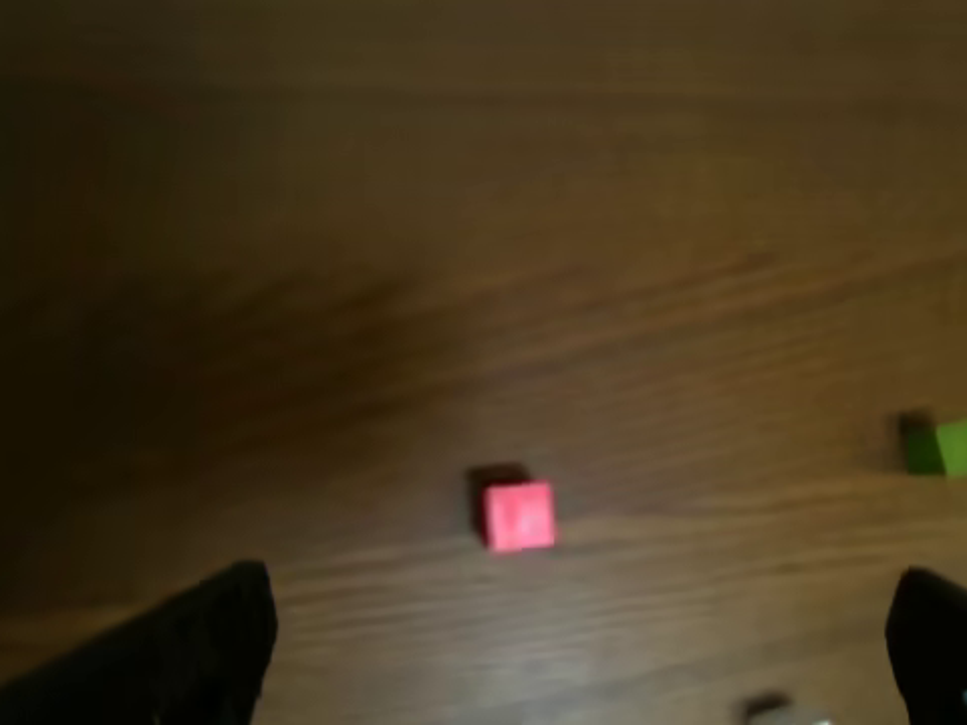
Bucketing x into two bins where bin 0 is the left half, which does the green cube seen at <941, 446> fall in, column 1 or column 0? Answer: column 1
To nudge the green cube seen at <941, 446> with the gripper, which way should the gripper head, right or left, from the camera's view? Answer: right
